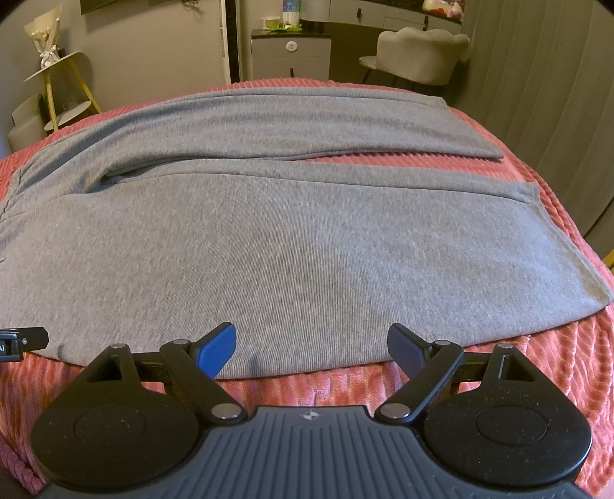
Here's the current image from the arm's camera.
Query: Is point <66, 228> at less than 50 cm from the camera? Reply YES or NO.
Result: YES
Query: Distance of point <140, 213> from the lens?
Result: about 24.2 cm
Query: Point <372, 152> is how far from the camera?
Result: about 34.3 cm
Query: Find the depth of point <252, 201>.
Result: about 25.3 cm
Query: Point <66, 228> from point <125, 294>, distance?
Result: about 13.9 cm
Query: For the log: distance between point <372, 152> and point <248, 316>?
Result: about 26.2 cm
